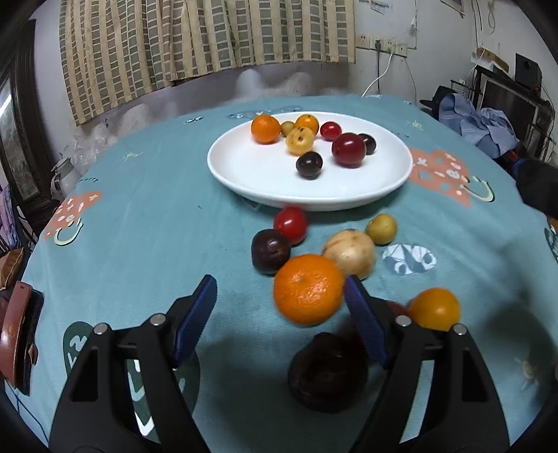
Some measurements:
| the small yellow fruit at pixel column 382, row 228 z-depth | 0.160 meters |
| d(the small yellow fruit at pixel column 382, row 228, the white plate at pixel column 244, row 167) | 0.181 meters |
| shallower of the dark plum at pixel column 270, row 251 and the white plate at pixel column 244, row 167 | the dark plum |
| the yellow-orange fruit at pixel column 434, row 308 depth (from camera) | 0.094 meters |
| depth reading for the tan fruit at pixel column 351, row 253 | 0.136 meters |
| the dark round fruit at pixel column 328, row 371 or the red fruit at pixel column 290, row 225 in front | the dark round fruit |
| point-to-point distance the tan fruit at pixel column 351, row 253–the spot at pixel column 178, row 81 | 0.957 meters |
